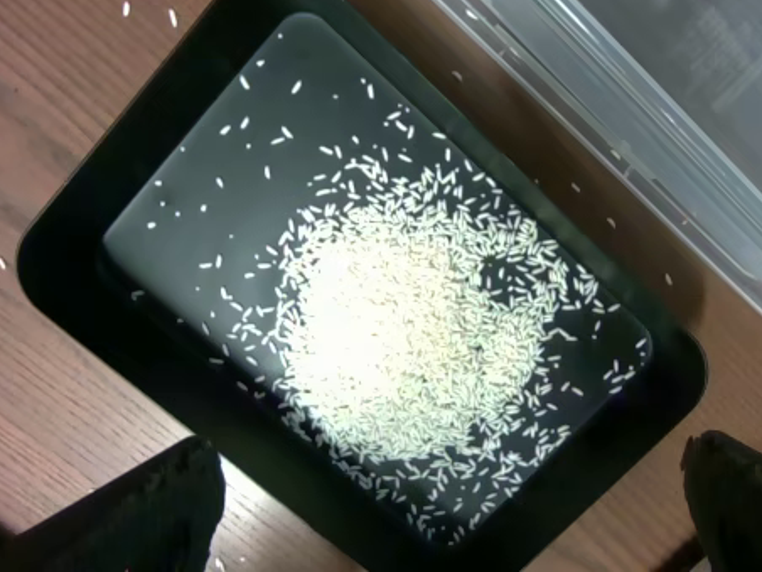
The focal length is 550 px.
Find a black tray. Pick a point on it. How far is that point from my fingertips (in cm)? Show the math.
Where the fingertips would meet: at (443, 462), depth ≈ 9.5 cm
Black tray: at (64, 267), depth ≈ 25.5 cm
Forward = object depth - fingertip depth = 25.5 - 9.5 = 16.0 cm
Right of the fingertips ≈ -18.0 cm
Down from the fingertips ≈ -3.4 cm
Total distance = √(forward² + right² + down²) = √(16.0² + (-18.0)² + (-3.4)²) = 24.3 cm
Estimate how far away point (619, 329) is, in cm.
28.4
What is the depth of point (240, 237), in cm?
27.1
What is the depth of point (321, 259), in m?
0.273
